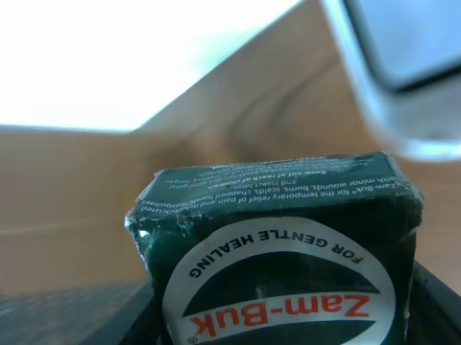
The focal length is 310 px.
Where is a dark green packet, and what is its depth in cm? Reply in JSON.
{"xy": [276, 240], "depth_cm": 6.2}
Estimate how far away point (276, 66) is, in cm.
30.9
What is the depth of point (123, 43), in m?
0.34
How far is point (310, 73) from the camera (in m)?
0.27
